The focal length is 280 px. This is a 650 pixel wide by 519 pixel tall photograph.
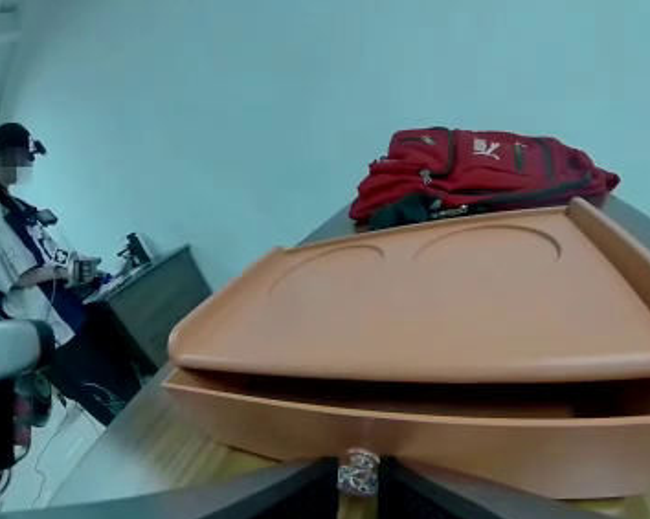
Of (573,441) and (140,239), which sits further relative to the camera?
(140,239)

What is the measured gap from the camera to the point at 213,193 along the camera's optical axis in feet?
3.811

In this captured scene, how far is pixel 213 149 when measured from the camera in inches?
42.03

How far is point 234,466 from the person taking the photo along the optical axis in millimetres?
139

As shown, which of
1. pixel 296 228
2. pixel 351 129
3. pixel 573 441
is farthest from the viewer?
pixel 296 228

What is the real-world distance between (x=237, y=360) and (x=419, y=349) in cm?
9.3

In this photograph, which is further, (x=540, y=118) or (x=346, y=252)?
(x=540, y=118)

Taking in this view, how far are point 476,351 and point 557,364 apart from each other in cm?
2.7

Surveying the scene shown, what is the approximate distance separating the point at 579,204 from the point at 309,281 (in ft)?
0.586

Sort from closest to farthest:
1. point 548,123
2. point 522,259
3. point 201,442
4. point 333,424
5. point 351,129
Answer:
point 333,424
point 522,259
point 201,442
point 548,123
point 351,129

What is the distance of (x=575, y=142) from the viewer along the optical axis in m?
0.588

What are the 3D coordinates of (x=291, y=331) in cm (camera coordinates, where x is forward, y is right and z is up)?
(13.5, -1.7, -3.5)

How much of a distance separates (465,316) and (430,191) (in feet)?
1.317

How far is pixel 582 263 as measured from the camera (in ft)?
0.325

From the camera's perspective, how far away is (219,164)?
1.086 metres

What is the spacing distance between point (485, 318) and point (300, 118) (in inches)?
36.88

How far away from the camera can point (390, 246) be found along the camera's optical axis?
0.190m

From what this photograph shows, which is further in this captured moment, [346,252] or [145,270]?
[145,270]

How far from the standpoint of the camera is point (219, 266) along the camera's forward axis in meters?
1.348

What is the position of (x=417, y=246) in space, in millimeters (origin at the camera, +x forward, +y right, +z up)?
(177, 60, 10)

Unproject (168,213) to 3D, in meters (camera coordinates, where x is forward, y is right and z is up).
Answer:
(1.330, -0.765, 0.247)

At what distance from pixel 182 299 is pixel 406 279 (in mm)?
1381

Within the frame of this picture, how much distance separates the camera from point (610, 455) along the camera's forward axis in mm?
51
